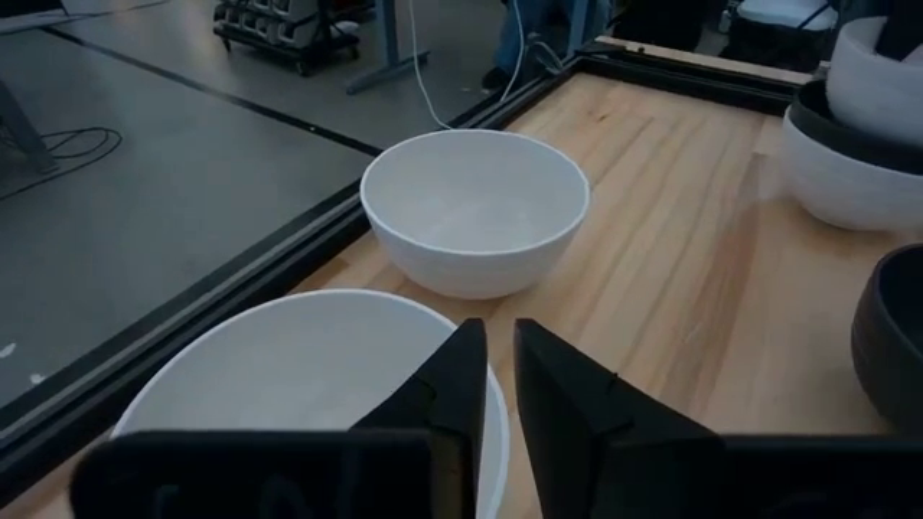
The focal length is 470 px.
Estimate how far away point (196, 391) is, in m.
0.207
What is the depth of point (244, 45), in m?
3.599
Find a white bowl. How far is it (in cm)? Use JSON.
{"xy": [476, 195], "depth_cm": 37.3}
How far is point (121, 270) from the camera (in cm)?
171.6
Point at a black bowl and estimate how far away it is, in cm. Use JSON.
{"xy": [899, 381], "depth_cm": 22.3}
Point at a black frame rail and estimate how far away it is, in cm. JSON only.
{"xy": [59, 417], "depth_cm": 24.5}
